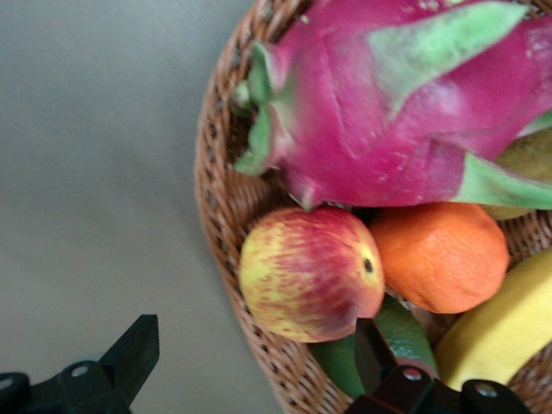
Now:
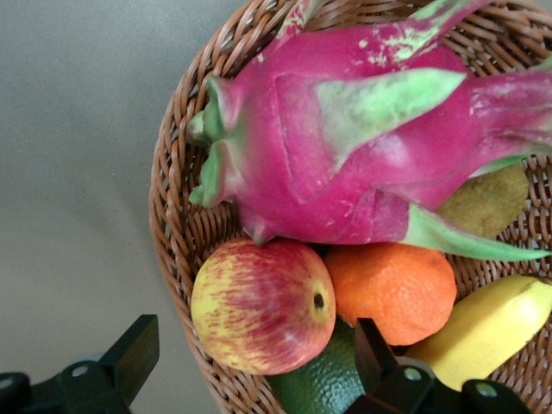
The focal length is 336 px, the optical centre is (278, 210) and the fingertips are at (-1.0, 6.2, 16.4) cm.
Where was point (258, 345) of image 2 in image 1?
[312, 308]
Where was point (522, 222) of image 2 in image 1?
out of view
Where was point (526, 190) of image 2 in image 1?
out of view
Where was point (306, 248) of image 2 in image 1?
[352, 216]
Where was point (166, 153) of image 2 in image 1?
[211, 125]
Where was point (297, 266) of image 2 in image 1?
[345, 231]
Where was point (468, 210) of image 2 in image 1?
[520, 169]
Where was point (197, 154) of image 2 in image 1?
[239, 126]
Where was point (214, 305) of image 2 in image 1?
[265, 271]
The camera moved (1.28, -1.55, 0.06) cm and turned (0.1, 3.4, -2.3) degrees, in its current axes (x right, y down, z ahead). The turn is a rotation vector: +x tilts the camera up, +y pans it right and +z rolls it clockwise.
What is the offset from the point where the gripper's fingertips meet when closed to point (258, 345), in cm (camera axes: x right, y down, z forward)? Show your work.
Same point in image 1: (312, 308)
Lens distortion: small
With the camera's turn undone = (312, 308) rotated by (-0.1, -3.4, 2.3) degrees = (288, 309)
Disparity in y = 309 - 345 = -36 px
Pixels from centre = 309 - 210 = 99 px
Depth = (focal length × move down - pixels from centre × move ahead) / disparity = (336 × (-1.55) - 99 × 0.06) / (-36) = (-520.8 - 5.94) / (-36) = -526.74 / (-36) = 14.6 cm
Right of the camera = (x - centre x) × depth / focal length = (258 - 278) × 14.6 / 336 = -0.9 cm
Down from the camera = (y - centre y) × depth / focal length = (345 - 210) × 14.6 / 336 = 5.9 cm
From the fingertips = (right, down, depth) - fingertips = (-0.9, 5.9, 14.6) - (-1.0, 6.2, 16.4) = (0.1, -0.3, -1.8) cm
Between the fingers? yes
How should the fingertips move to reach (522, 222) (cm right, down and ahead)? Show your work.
Same point in image 1: out of view, so can't triangulate
Estimated depth ≈ 21.5 cm
Right of the camera ≈ 15.8 cm
Down from the camera ≈ 0.8 cm
From the fingertips = (right, down, depth) - fingertips = (15.8, 0.8, 21.5) - (-1.0, 6.2, 16.4) = (16.8, -5.4, 5.1) cm
Between the fingers? no
